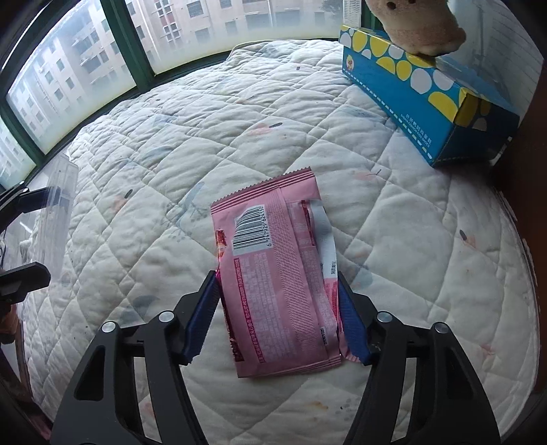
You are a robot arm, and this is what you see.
### the pink wrapper broader than 4.1 cm
Return a boolean.
True

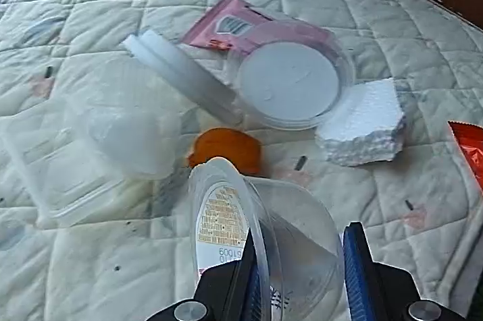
### the white foam chunk broader than 10 cm
Return a boolean.
False

